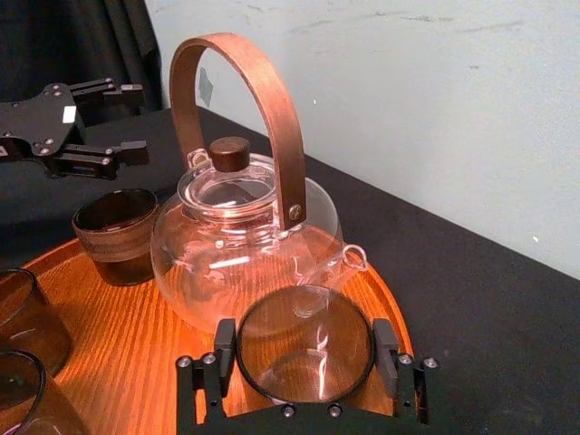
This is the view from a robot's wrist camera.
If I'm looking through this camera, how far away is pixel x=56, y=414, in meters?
Maybe 0.173 m.

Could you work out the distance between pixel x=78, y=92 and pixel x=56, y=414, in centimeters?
Estimated: 26.2 cm.

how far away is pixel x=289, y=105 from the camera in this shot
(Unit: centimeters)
I'd say 18.9 cm.

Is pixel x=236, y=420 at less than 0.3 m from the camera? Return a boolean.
True

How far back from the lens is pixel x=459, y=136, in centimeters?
Its depth is about 33.6 cm.

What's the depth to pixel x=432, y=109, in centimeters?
Maybe 34.8 cm.

